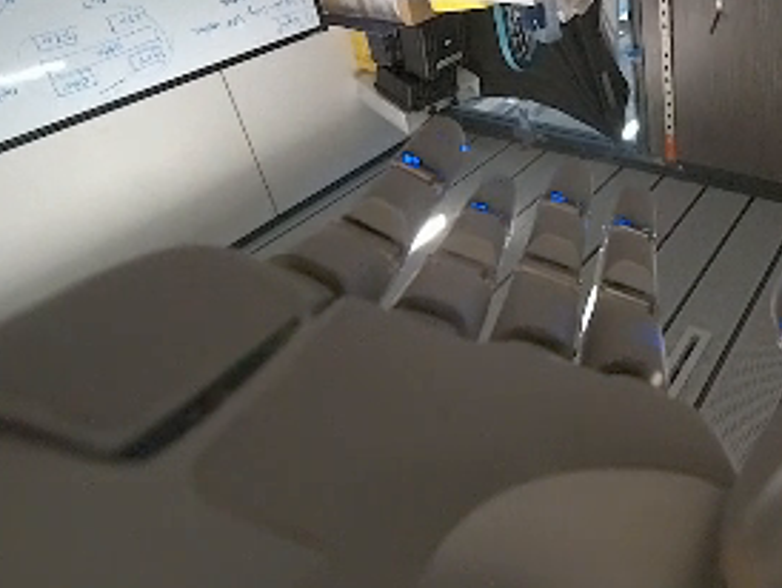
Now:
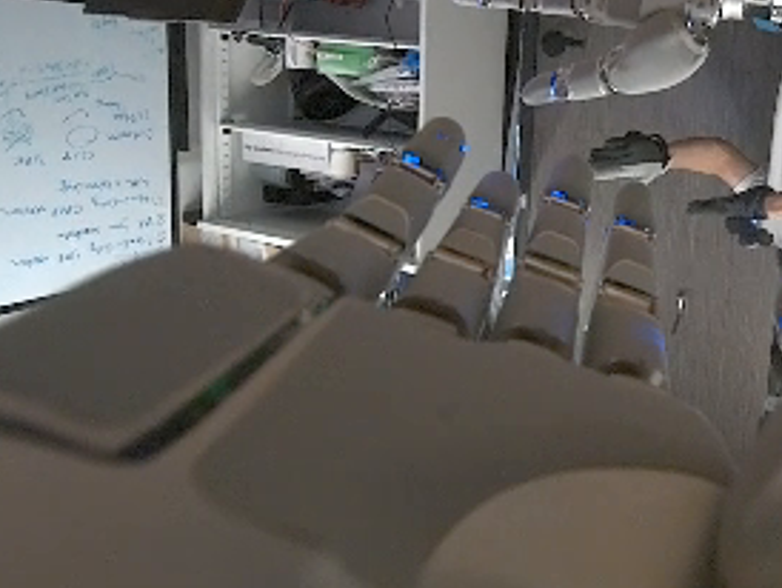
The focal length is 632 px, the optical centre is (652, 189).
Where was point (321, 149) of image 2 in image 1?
out of view
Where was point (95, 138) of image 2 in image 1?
out of view
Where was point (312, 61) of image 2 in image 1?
out of view
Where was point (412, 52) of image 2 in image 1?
out of view
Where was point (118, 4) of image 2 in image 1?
out of view
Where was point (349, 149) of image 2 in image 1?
out of view
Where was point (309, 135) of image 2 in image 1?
out of view
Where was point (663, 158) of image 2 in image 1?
out of view
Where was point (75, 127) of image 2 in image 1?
out of view
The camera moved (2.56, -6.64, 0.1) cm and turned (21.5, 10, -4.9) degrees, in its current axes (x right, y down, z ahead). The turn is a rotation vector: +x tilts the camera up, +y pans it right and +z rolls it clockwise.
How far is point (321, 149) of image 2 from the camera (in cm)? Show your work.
Match in image 1: out of view, so can't triangulate
Estimated depth ≈ 203.3 cm
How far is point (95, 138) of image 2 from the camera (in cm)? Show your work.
Match in image 1: out of view, so can't triangulate
Estimated depth ≈ 172.0 cm
